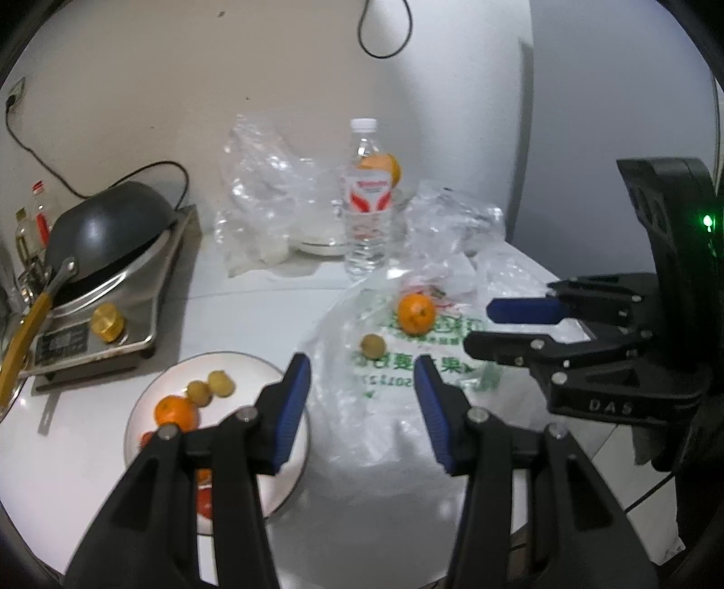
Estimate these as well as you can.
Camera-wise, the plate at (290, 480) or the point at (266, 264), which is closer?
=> plate at (290, 480)
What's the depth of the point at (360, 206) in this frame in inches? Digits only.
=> 13.0
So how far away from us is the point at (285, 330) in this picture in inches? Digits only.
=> 12.7
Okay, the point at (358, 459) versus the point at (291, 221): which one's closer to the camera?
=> point at (358, 459)
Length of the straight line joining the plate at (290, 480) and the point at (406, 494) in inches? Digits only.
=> 3.4
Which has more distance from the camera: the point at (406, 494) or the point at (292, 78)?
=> point at (292, 78)
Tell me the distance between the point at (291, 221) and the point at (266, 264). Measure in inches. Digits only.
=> 5.3
